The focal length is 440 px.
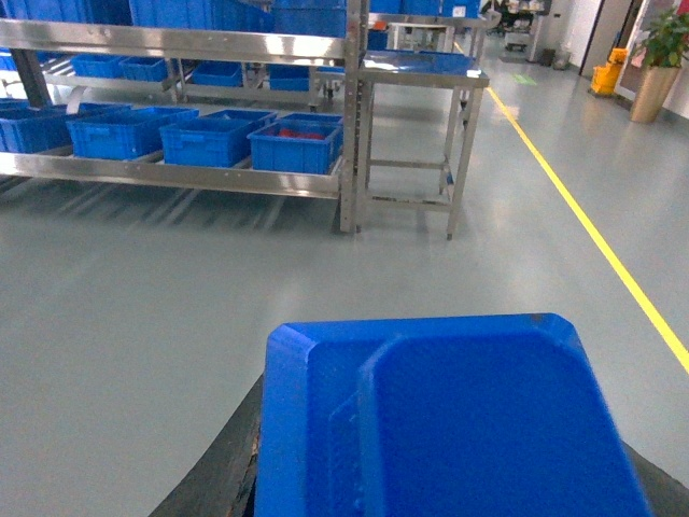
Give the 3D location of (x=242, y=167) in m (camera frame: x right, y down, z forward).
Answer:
(-0.502, -0.458, 1.965)

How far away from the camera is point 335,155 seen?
2.080 metres

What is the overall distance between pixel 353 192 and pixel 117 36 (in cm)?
112.7

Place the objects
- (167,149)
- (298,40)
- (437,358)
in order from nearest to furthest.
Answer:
(437,358) → (298,40) → (167,149)

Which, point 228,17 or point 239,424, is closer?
point 239,424

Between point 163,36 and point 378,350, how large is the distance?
1941 millimetres

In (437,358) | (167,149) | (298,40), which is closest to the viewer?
(437,358)

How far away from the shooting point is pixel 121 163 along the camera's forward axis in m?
1.942

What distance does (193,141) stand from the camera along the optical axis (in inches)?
76.04

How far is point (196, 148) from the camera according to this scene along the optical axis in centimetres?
194.5

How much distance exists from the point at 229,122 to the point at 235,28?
0.483m

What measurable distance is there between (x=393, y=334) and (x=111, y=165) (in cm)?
223.6

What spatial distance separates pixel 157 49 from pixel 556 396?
1963mm

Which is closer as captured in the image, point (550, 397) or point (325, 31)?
point (550, 397)

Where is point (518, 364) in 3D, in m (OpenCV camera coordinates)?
(0.024, 0.014, 0.063)

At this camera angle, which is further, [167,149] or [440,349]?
[167,149]

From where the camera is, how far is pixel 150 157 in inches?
80.69

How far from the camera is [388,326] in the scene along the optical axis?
0.066 m

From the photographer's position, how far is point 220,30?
1627 mm

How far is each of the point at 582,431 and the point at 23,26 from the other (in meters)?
2.248

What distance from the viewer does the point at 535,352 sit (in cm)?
6.3

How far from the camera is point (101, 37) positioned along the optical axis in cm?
164.6

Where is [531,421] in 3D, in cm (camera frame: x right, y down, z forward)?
(2.5, 2.1, 6.1)
